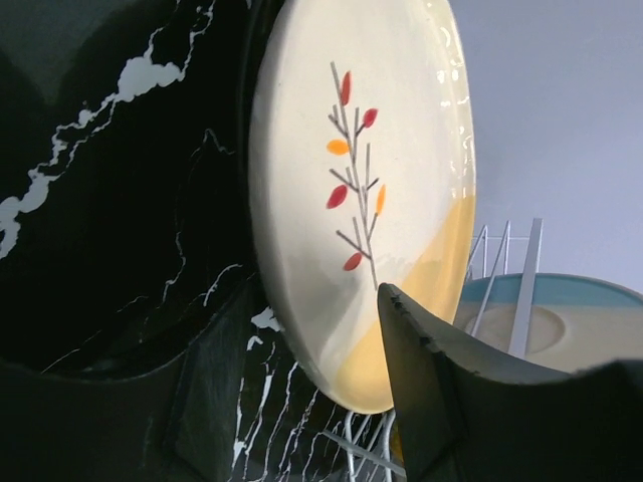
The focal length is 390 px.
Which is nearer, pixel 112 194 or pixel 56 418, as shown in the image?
pixel 56 418

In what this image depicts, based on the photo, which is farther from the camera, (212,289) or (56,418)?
(212,289)

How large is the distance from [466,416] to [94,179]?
120 millimetres

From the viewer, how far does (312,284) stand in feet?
0.427

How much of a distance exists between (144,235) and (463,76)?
0.711 ft

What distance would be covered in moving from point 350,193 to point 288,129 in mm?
43

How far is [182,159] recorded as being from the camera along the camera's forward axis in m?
0.147

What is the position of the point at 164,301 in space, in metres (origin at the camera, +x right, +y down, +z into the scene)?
(-0.060, 0.021, 0.146)

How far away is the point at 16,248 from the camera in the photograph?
0.339 feet

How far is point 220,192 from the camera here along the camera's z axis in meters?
0.167

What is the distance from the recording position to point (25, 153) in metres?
0.103

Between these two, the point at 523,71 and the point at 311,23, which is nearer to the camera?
the point at 311,23

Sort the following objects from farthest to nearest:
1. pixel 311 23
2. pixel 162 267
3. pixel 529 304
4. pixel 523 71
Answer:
pixel 523 71 > pixel 529 304 > pixel 162 267 > pixel 311 23

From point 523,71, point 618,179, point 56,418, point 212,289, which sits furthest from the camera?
point 618,179

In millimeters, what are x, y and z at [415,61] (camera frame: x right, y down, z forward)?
(47, -92, 196)

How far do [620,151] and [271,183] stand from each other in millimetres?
552

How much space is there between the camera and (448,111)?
24.9cm

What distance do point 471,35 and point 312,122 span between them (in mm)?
429

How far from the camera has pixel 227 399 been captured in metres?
0.098

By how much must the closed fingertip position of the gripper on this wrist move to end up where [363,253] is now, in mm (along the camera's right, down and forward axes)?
(18, -16, 12)

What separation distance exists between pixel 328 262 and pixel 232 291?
1.34 inches

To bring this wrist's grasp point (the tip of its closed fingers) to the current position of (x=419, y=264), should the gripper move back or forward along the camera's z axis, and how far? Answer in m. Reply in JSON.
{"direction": "forward", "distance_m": 0.070}

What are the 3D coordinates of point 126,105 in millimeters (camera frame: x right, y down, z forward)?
(-64, -45, 126)

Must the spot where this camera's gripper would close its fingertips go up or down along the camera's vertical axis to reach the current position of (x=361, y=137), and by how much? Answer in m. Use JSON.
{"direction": "up", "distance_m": 0.061}

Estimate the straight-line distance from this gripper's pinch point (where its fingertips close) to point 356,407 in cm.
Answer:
4.6

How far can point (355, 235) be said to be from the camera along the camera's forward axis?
154mm

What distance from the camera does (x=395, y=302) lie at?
120 mm
